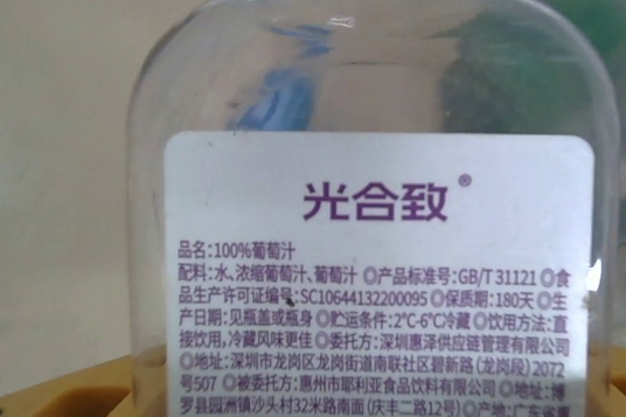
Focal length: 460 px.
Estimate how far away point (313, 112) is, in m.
0.06
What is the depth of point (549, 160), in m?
0.06
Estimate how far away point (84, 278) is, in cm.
29.8
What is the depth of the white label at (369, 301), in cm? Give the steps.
True size ≈ 5.5 cm
Edges: (168, 301), (584, 301)
Size in pixels = 584 − 168 = 416 px
Distance from the camera = focal length × true size ÷ size in pixels = 460 × 5.5 ÷ 416 = 6.1 cm
